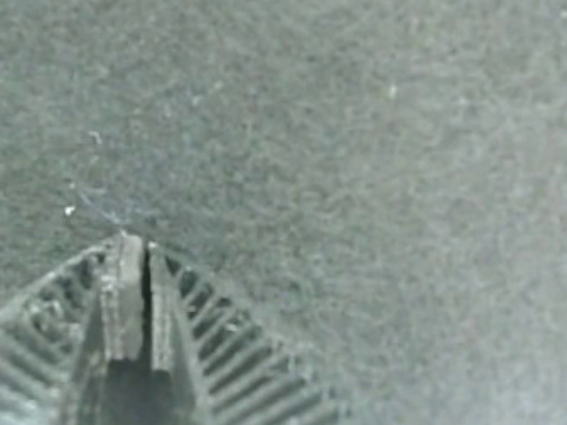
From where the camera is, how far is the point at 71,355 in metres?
0.104

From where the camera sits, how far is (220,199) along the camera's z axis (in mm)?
132

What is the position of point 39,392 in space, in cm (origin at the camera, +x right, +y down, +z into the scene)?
(-3.1, 2.3, 9.6)

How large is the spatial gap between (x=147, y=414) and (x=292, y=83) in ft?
0.201

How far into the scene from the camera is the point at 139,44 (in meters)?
0.125

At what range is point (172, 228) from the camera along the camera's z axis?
0.435 ft

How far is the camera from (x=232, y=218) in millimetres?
133

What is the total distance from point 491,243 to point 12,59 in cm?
8.8

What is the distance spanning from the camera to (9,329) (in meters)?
0.105

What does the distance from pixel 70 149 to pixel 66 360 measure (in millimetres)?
40

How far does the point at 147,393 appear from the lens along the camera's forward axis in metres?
0.131

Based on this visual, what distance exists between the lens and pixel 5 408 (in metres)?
0.093

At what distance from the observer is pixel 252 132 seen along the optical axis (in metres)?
0.131

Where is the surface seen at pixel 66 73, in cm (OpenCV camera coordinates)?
(-3.6, -2.3, 12.4)

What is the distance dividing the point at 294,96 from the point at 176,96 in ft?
0.066

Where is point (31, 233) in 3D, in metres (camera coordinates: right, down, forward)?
(-0.043, 0.004, 0.129)

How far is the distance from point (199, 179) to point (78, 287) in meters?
0.028
